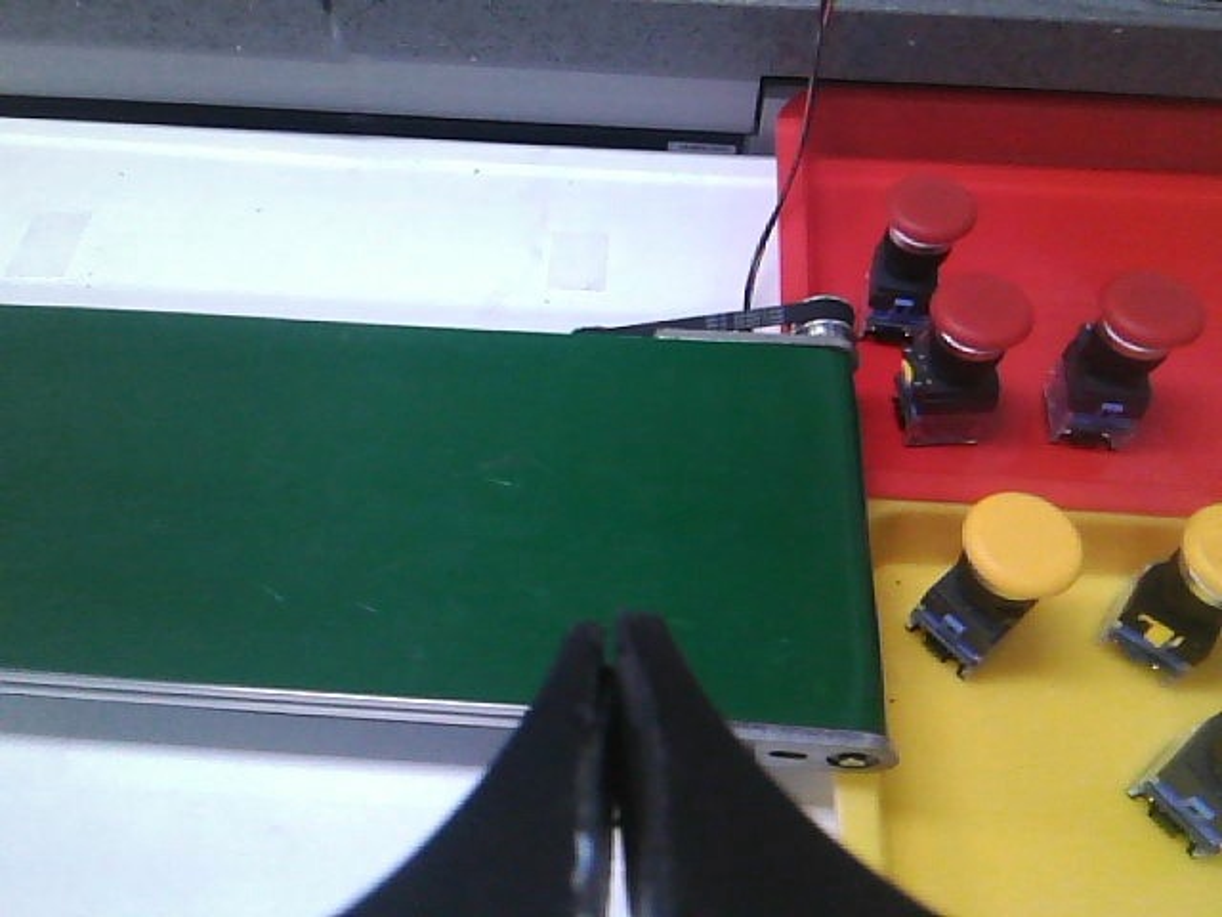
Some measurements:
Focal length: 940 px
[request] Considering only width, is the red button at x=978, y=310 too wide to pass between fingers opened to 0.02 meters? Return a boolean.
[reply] true
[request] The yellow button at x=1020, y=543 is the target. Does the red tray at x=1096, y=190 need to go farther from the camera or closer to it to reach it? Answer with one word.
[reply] closer
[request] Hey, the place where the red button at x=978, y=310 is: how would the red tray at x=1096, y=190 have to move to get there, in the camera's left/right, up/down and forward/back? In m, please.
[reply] left 0.119 meters, down 0.083 meters and back 0.144 meters
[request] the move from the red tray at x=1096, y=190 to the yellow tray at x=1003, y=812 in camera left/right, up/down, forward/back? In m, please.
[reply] left 0.122 meters, down 0.264 meters and back 0.173 meters
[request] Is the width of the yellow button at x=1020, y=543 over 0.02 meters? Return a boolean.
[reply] true
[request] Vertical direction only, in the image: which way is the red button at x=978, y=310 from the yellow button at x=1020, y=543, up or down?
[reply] up
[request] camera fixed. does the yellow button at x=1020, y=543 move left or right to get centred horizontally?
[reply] left
